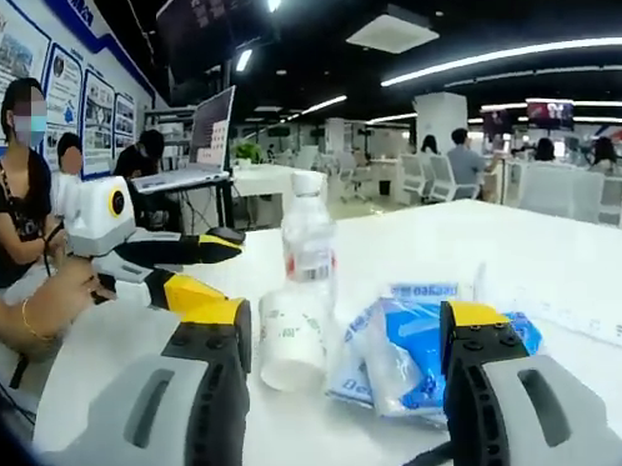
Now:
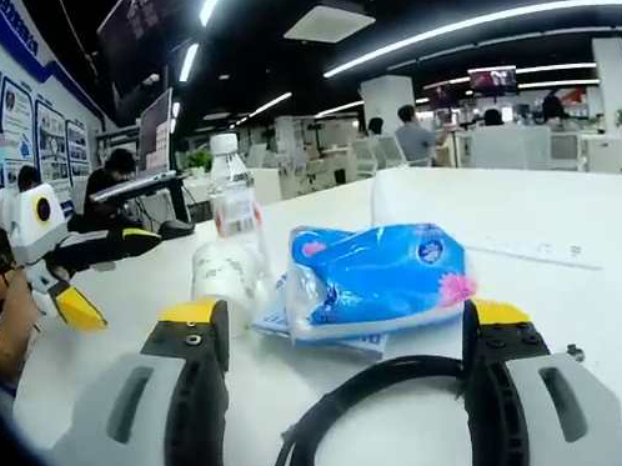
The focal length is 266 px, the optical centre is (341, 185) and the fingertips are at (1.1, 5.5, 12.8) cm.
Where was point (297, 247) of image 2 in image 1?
[392, 323]
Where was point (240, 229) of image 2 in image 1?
[314, 276]
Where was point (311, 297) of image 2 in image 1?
[405, 379]
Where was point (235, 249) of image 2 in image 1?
[311, 301]
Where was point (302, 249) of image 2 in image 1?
[398, 325]
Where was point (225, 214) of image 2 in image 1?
[300, 259]
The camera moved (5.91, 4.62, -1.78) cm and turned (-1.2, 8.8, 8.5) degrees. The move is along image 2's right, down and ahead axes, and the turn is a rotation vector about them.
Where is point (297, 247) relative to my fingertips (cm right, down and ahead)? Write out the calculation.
Same point in image 1: (392, 323)
Lens distortion: too large to triangulate
Depth by eye ≈ 19.9 cm
Right of the camera ≈ -3.4 cm
Down from the camera ≈ 4.8 cm
Offset = (right, down, depth) − fingertips = (-3.4, 4.8, 19.9) − (1.1, 5.5, 12.8) = (-4.5, -0.7, 7.1) cm
Would closing now pinch that exact spot? no
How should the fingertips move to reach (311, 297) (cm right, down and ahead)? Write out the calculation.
Same point in image 1: (405, 379)
Lens distortion: too large to triangulate
Depth by eye ≈ 16.6 cm
Right of the camera ≈ -2.0 cm
Down from the camera ≈ 7.5 cm
Offset = (right, down, depth) − fingertips = (-2.0, 7.5, 16.6) − (1.1, 5.5, 12.8) = (-3.1, 2.0, 3.8) cm
Would closing now pinch that exact spot? no
